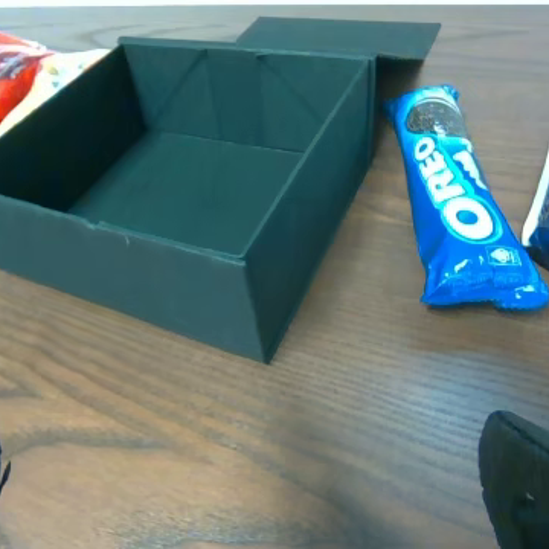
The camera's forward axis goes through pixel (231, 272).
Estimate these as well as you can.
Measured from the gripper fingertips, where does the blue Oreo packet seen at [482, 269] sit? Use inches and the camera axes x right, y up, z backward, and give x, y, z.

(4.8, 1.4, -5.7)

